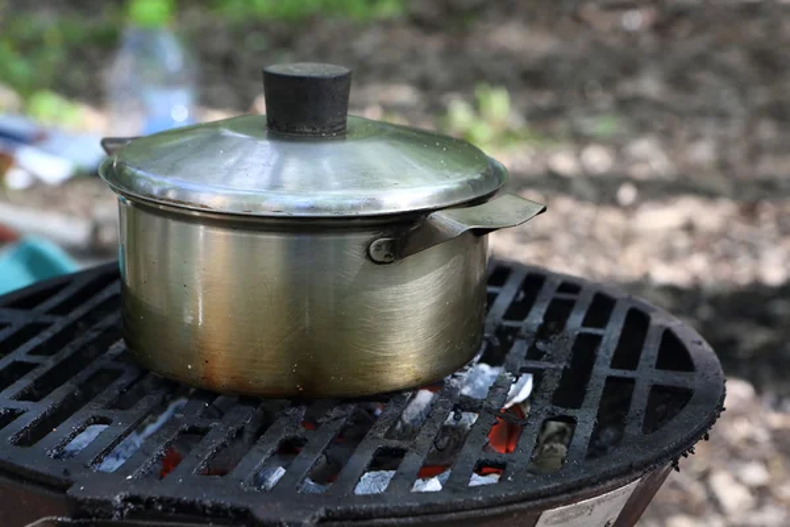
Query: Give me the range from the camera to the aluminum pot. (in cm)
Result: 70.3
Query: Give me the range from the camera to the pot lid. (in cm)
Result: 72.9
Query: Give me the range from the camera to the pot side handle near [456, 227]. (in cm)
Result: 69.3
Query: Give me the range from the camera to the metal pot body near [295, 305]. (in cm)
Result: 71.7
Query: Give me the range from the camera to the point at [312, 162]. (in cm)
Result: 72.6
Query: Give me the range from the camera to the point at [141, 185]. (in cm)
Result: 72.4
Query: camera to the point at [53, 336] distance pls
(in cm)
Result: 86.5
